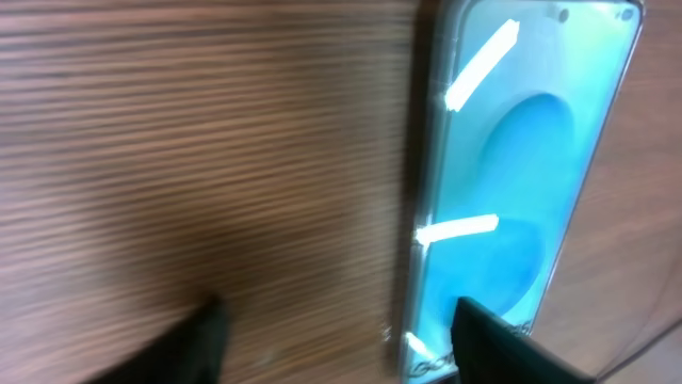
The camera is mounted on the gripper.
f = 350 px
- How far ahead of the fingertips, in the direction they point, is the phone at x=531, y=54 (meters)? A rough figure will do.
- about 0.03 meters
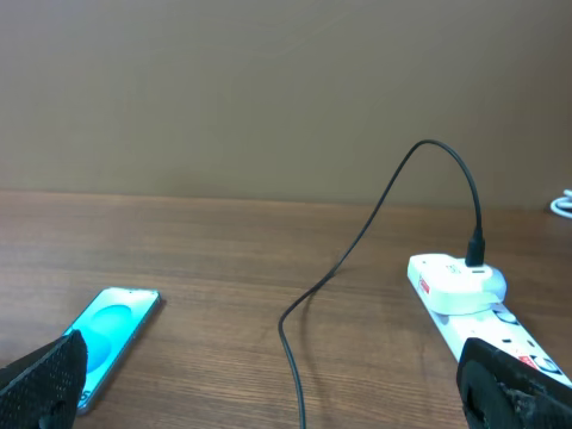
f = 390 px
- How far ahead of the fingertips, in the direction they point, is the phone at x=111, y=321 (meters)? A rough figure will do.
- about 0.22 meters
